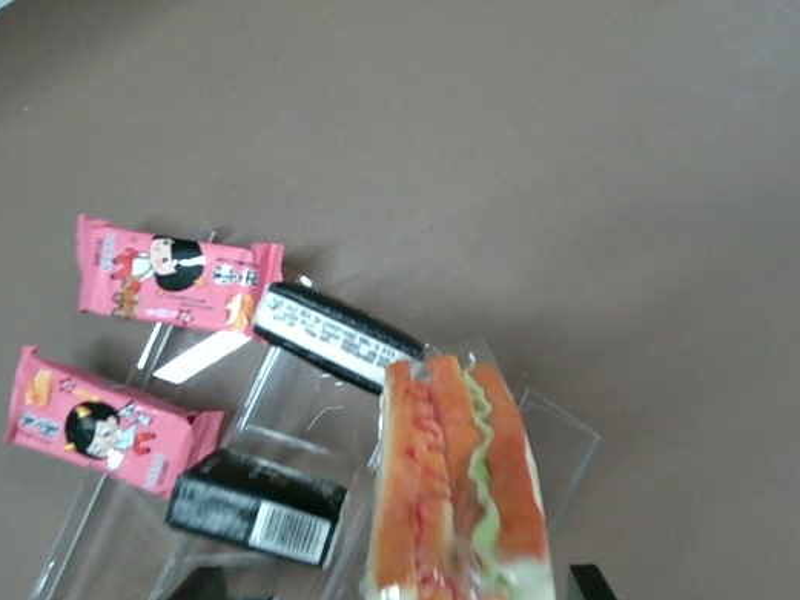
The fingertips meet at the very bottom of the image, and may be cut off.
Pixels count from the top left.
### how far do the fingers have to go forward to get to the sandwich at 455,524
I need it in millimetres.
13 millimetres

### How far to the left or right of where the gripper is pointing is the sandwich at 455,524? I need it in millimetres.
right: 14 millimetres

